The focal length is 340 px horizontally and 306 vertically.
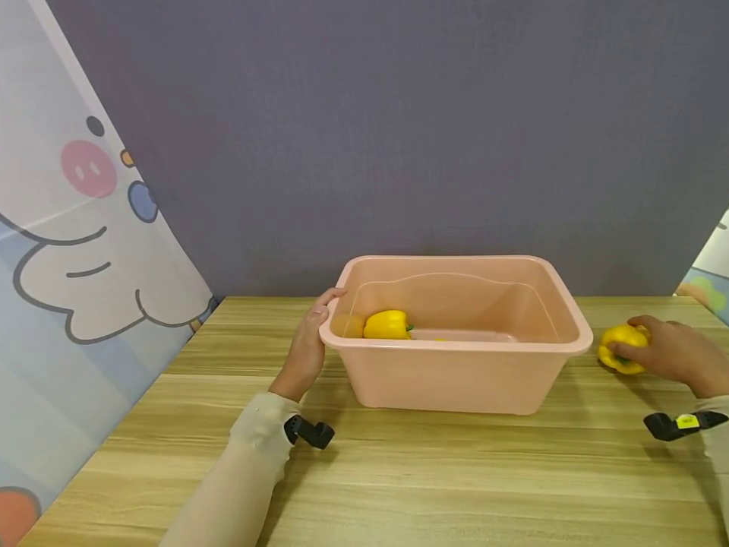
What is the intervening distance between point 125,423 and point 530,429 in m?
0.591

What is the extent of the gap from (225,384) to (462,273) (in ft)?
1.459

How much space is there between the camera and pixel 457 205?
57.8 centimetres

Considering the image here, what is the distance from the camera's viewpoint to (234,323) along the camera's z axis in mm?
731

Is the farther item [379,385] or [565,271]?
[565,271]

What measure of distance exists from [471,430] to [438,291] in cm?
24.3

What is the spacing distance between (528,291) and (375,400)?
12.14 inches

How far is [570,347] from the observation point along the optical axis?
1.223 feet

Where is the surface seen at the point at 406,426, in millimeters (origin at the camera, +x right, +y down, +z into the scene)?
(60, 239, 480)

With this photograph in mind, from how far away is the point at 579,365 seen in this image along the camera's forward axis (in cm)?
53.5

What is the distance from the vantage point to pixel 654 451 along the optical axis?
0.404 metres

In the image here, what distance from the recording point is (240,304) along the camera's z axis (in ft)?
2.601

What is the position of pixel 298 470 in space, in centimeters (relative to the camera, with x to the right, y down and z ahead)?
(-8.4, 27.8, 44.5)

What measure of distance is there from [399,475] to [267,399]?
19.3 cm

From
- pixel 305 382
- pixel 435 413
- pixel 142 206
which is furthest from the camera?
pixel 142 206

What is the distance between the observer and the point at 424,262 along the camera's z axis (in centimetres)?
56.7

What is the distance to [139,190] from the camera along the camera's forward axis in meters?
0.604

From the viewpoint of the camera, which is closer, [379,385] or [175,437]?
[379,385]

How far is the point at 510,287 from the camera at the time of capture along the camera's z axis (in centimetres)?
55.3

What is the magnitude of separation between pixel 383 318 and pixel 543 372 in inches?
10.41

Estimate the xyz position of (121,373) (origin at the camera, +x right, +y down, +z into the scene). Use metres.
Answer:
(-0.371, 0.169, 0.555)

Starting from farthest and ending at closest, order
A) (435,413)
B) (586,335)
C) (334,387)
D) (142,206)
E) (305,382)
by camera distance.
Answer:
(142,206) > (334,387) > (435,413) > (305,382) > (586,335)

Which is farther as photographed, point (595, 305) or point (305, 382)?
point (595, 305)
